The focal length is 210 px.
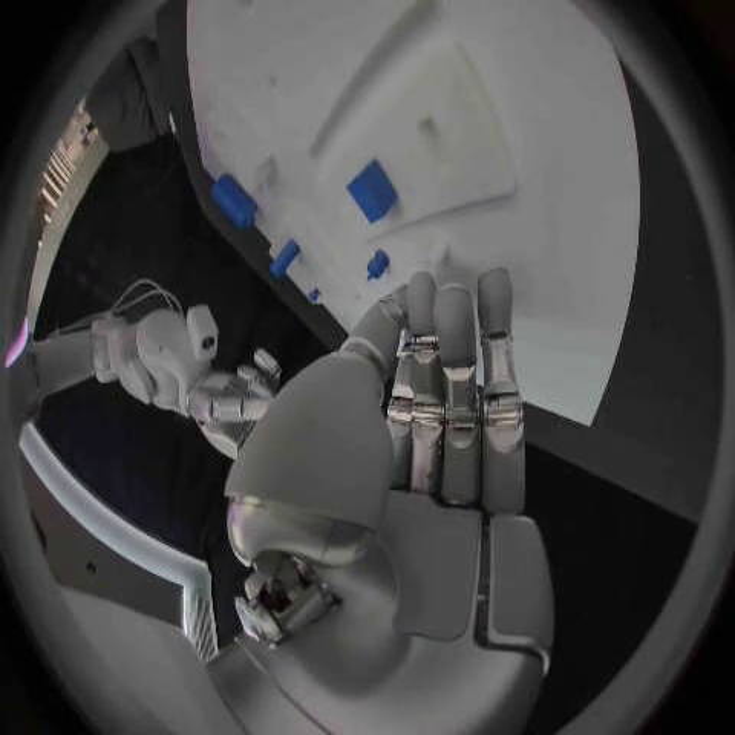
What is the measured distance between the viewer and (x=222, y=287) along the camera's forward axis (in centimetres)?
56.3

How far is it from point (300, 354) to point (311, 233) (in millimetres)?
718

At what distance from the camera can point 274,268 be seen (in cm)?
19.8

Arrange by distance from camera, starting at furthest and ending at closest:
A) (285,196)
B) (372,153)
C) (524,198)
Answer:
(285,196), (372,153), (524,198)

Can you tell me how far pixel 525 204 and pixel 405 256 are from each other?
90 millimetres

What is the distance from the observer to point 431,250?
0.361 feet

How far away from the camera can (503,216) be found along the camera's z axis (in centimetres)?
7.4

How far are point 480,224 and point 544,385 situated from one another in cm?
12.0

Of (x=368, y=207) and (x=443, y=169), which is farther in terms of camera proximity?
(x=368, y=207)

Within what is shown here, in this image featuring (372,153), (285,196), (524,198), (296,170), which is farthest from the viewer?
(285,196)

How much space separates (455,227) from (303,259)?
0.188 m

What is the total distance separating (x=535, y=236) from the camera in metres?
0.069

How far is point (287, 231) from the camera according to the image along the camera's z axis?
19.8 centimetres

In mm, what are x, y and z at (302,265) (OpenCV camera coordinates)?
(-89, -107, 247)

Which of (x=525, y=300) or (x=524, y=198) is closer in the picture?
(x=524, y=198)

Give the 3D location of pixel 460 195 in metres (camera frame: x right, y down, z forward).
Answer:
(0.040, -0.061, 0.074)

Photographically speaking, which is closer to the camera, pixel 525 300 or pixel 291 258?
pixel 525 300

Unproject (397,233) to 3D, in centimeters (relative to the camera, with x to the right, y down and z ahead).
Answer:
(1.8, -7.3, 12.7)

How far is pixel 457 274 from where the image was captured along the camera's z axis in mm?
122

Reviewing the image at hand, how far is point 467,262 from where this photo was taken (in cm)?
10.9

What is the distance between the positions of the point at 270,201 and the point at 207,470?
3.902ft

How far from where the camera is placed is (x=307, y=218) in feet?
0.574

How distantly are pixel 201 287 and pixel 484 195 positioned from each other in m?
0.771
